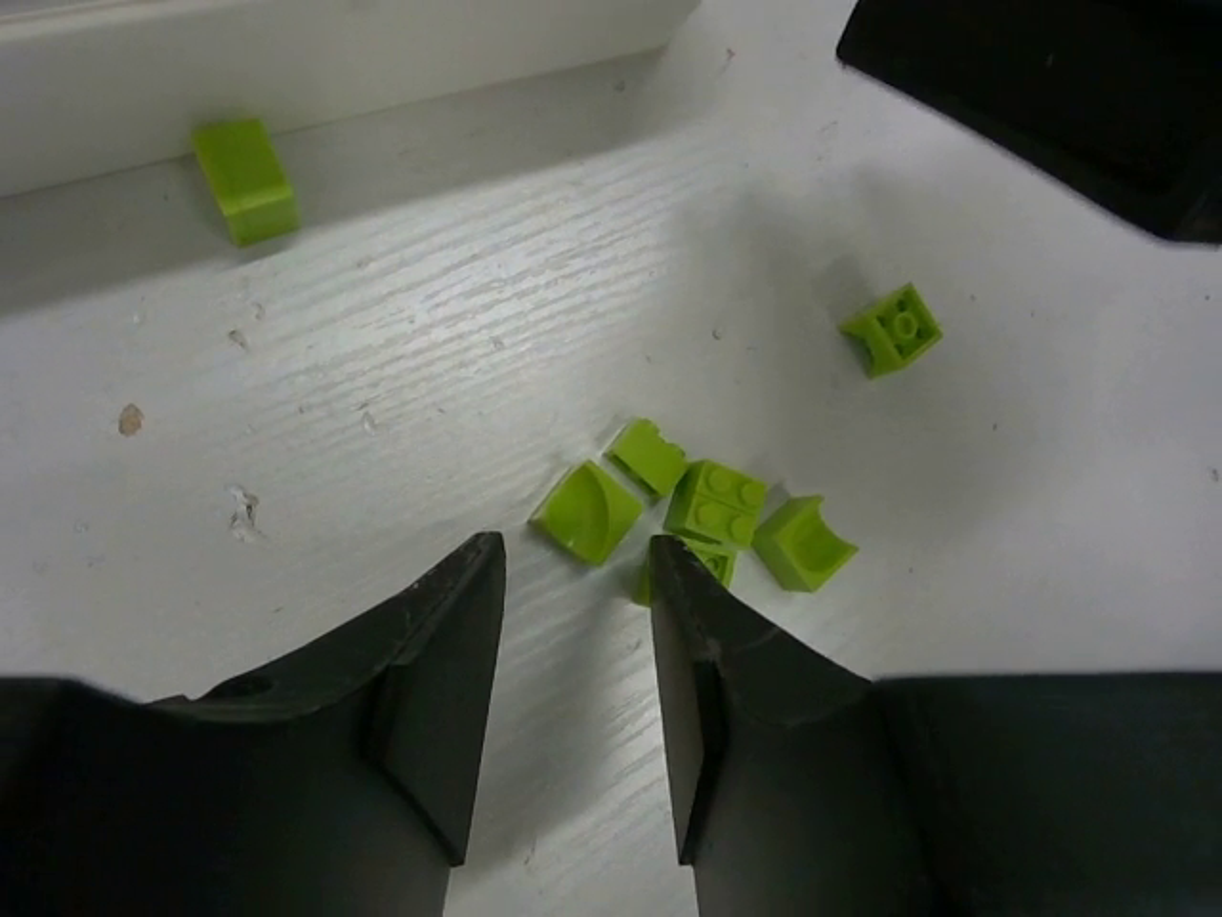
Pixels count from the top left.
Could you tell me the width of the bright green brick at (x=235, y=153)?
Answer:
13 mm.
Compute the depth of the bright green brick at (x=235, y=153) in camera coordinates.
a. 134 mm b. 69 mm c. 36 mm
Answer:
a. 134 mm
